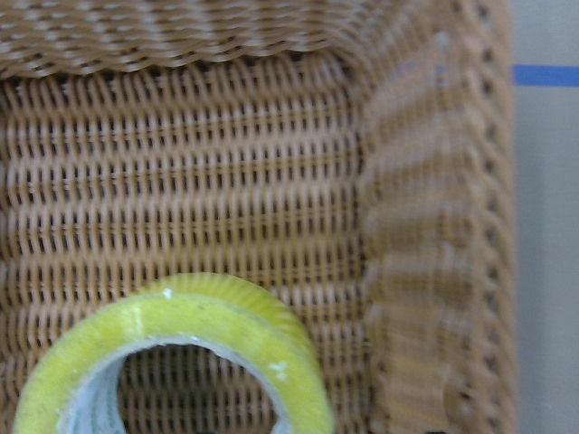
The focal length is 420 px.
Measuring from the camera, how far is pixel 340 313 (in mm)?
194

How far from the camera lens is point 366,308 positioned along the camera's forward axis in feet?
0.633

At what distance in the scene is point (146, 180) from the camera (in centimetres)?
18.8

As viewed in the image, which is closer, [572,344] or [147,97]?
[147,97]

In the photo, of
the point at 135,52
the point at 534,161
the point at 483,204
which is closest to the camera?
the point at 483,204

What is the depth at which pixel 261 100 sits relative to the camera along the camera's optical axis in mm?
189

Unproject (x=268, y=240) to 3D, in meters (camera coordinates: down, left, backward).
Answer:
(0.010, 0.010, -0.192)

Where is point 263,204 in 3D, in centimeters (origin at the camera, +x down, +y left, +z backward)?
(-0.6, 1.2, -19.2)

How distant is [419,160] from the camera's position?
0.160 metres

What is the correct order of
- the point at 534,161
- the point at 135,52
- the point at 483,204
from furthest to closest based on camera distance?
1. the point at 534,161
2. the point at 135,52
3. the point at 483,204

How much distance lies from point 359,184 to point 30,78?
15.6cm

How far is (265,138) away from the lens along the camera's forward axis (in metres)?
0.189

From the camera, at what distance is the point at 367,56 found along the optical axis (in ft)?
0.592

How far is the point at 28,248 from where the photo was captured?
0.189 metres

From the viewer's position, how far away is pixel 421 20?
151 millimetres

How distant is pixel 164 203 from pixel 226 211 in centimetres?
2.8

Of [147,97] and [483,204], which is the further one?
[147,97]

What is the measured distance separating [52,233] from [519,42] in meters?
0.237

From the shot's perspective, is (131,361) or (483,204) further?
(131,361)

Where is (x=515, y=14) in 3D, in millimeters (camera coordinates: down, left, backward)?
(-99, -109, -202)

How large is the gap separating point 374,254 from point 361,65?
8.4cm

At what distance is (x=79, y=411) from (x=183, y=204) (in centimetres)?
9.0

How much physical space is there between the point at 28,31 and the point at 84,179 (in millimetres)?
62
